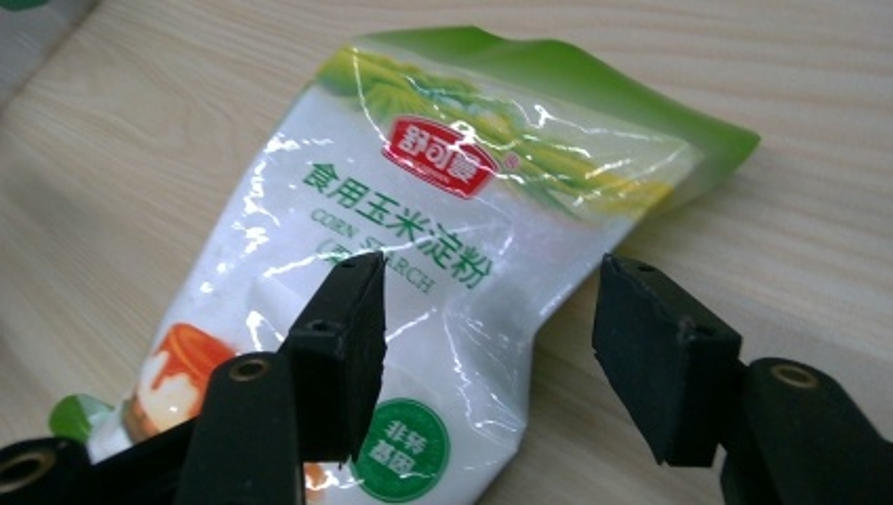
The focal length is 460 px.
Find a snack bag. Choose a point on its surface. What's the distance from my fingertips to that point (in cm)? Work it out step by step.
Where the fingertips would meet: at (482, 287), depth ~ 11.2 cm
Snack bag: at (470, 152), depth ~ 14.5 cm
Forward = object depth - fingertip depth = 14.5 - 11.2 = 3.3 cm
Right of the fingertips ~ -0.1 cm
Down from the fingertips ~ -4.0 cm
Straight-line distance = sqrt(forward**2 + right**2 + down**2) = sqrt(3.3**2 + (-0.1)**2 + (-4.0)**2) = 5.2 cm
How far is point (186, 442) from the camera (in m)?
0.065
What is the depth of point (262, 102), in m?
0.232
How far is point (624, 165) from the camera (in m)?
0.130
